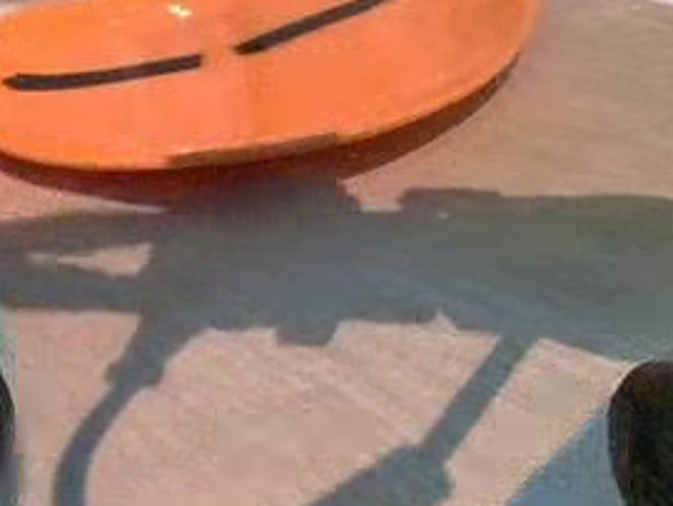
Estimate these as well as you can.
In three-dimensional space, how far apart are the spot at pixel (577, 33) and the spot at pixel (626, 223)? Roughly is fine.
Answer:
~14 centimetres
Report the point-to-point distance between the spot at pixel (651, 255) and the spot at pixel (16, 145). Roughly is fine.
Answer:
~20 centimetres
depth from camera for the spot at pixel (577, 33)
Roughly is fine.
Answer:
~38 centimetres
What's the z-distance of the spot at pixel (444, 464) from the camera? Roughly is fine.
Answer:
~20 centimetres
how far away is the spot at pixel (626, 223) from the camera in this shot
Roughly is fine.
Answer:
~27 centimetres
